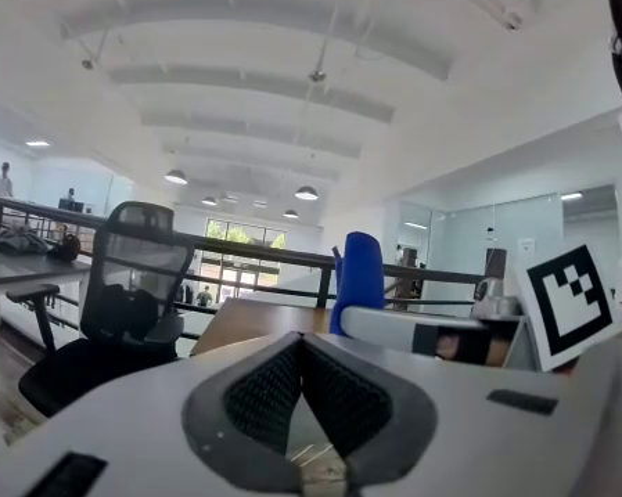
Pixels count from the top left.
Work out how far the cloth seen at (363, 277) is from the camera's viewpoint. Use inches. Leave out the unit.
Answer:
6.8
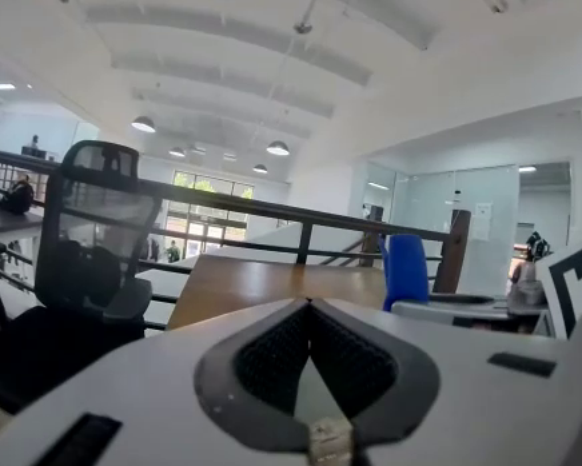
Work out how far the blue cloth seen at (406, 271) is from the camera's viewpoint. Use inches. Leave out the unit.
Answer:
7.0
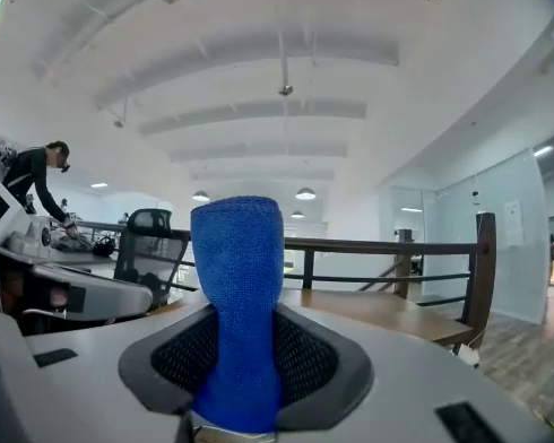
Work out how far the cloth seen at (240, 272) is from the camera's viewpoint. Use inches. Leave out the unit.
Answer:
3.4
